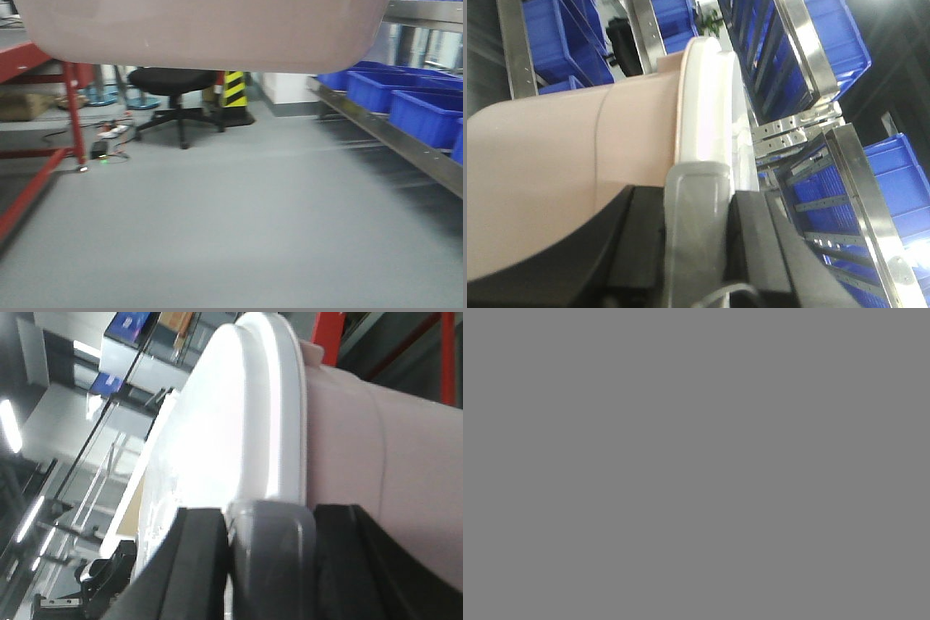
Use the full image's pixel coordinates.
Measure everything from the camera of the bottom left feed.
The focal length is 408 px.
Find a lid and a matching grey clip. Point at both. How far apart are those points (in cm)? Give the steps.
Lid: at (241, 406), depth ≈ 14.0 cm
Matching grey clip: at (272, 551), depth ≈ 10.0 cm
Gap across the image ≈ 3.8 cm
Depth gap = 14.0 - 10.0 = 4.0 cm
Total distance = √(gap across the image² + depth gap²) = √(3.8² + 4.0²) = 5.5 cm
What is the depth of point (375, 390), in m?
0.169
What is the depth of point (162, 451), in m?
0.260
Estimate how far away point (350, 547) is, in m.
0.089
